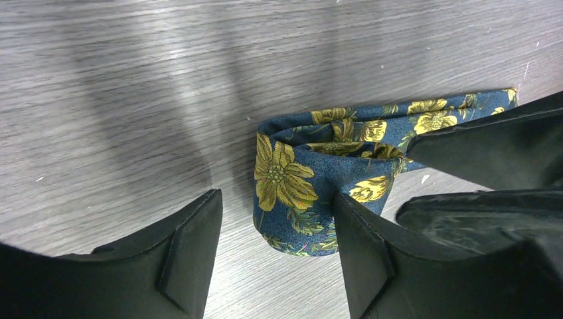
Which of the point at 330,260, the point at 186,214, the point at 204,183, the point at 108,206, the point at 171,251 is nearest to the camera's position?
the point at 171,251

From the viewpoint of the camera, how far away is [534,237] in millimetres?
96

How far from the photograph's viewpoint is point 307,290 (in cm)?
24.0

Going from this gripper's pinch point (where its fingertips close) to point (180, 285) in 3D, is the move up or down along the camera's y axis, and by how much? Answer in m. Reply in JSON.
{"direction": "down", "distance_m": 0.020}

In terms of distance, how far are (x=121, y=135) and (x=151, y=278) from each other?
0.08 m

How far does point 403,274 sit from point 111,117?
0.12 m

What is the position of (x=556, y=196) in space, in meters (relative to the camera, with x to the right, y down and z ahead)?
(0.086, 0.011, 0.089)

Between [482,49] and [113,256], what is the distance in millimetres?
286

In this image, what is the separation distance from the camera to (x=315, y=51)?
0.506 ft

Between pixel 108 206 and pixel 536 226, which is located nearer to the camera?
pixel 536 226

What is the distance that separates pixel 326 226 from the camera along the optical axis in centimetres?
14.5

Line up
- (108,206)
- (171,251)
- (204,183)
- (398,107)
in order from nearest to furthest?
1. (171,251)
2. (108,206)
3. (204,183)
4. (398,107)

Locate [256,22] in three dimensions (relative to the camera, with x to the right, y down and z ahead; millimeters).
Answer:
(-12, -64, 133)

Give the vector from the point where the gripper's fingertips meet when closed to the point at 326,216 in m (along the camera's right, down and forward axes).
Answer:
(0.025, 0.009, -0.007)

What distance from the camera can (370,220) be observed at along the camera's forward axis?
0.322ft

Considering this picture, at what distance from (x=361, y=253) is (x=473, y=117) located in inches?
8.42

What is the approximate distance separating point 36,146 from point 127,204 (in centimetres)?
4.3

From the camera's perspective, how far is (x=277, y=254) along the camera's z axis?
0.667ft

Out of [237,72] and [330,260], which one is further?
[330,260]

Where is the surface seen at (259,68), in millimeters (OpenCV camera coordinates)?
(-11, -46, 142)

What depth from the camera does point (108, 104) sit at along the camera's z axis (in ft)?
0.38

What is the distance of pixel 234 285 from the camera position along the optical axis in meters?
0.19

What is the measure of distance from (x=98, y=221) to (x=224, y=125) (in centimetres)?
7.4

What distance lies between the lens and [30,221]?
118mm

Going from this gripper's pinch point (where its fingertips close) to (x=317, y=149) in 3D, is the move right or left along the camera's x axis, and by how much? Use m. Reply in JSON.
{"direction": "right", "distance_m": 0.020}

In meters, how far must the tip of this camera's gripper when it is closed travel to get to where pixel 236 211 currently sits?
0.03

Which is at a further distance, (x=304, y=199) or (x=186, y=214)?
(x=304, y=199)
